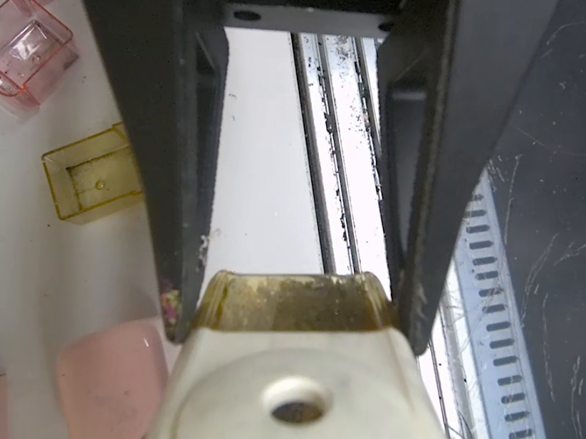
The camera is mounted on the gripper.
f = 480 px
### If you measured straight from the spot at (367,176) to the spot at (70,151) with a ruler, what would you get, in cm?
21 cm

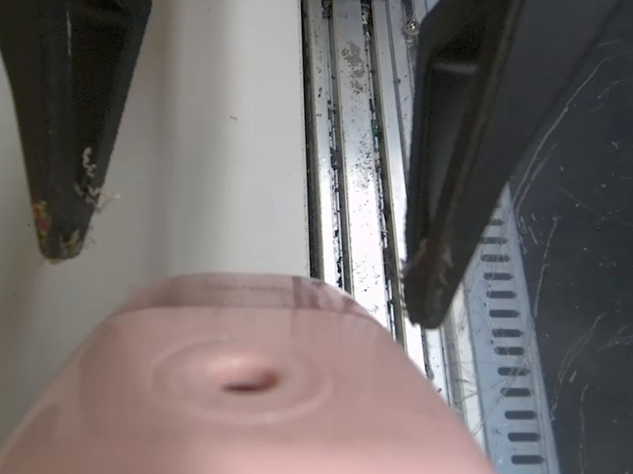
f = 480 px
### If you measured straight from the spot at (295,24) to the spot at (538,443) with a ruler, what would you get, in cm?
30 cm

